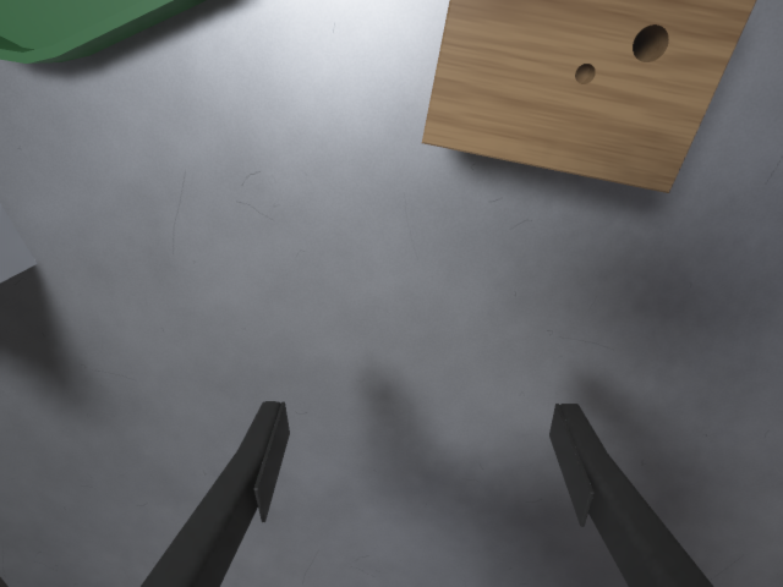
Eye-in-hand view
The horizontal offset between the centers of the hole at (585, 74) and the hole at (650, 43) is 0.6 inches.
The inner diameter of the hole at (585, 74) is 0.2 inches.
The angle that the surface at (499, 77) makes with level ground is 0°.
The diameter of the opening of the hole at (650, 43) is 0.3 inches.
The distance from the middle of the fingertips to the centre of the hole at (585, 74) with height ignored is 3.8 inches.
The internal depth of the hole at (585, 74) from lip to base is 0.2 inches.
